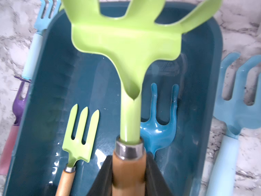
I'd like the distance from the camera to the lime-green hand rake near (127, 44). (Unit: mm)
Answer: about 74 millimetres
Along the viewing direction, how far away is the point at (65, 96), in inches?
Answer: about 8.8 inches
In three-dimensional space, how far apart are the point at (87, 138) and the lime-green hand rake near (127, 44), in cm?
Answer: about 18.7 centimetres
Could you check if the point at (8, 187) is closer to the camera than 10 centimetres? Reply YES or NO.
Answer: NO
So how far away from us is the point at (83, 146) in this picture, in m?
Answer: about 0.210 metres
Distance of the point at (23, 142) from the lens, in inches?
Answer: about 6.9 inches
